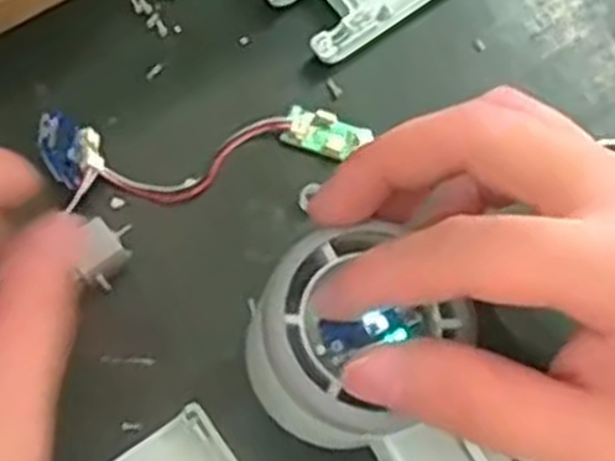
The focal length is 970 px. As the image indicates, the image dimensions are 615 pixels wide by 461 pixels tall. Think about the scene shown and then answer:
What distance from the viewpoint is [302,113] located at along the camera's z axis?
1.125 feet

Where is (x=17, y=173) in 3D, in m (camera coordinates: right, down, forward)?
(-0.074, -0.014, 0.242)

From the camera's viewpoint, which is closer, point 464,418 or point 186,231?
point 464,418

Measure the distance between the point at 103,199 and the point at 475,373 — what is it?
144 mm

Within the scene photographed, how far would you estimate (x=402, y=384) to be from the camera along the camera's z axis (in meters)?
0.248

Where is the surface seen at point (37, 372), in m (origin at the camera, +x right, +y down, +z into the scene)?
(-0.064, 0.034, 0.227)

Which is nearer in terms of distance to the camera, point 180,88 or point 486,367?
point 486,367

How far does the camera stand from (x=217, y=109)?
0.347 metres

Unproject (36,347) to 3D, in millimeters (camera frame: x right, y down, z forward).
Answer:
(-65, 28, 230)

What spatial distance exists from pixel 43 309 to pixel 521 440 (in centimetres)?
12.0

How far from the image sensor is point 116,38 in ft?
1.144

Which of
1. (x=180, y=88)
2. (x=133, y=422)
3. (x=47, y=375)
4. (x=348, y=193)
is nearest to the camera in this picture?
(x=47, y=375)

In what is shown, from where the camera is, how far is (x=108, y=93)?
34.1 centimetres

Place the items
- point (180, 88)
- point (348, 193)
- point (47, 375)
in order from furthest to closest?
point (180, 88) → point (348, 193) → point (47, 375)

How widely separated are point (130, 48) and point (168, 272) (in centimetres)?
8.6

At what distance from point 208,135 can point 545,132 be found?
0.131 m

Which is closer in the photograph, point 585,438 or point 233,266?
point 585,438

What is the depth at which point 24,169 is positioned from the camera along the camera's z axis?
245 mm

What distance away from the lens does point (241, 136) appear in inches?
13.31

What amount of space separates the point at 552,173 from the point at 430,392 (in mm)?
62

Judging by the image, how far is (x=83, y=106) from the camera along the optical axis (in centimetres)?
33.8

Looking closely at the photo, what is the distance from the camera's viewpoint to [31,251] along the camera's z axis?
23.9 cm
